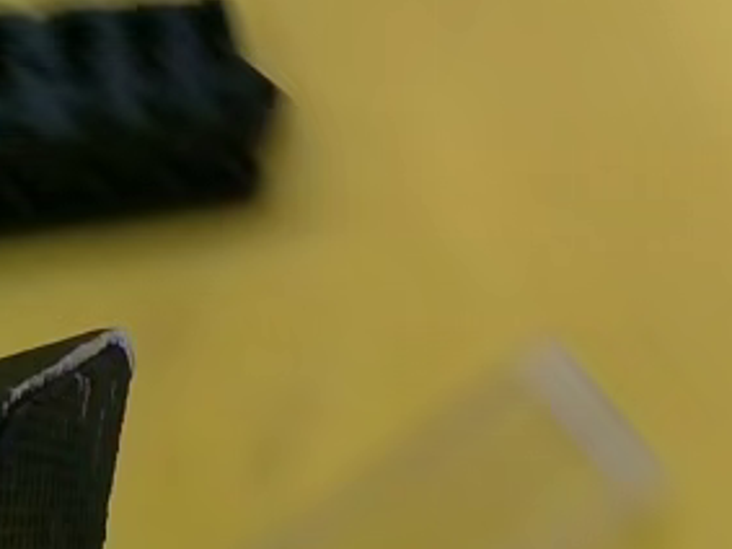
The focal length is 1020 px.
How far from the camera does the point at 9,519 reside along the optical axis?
7.1cm

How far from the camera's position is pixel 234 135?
205 mm

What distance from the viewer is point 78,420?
3.51 inches

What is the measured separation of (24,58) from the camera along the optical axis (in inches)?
7.67

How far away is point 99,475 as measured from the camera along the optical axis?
0.10 metres
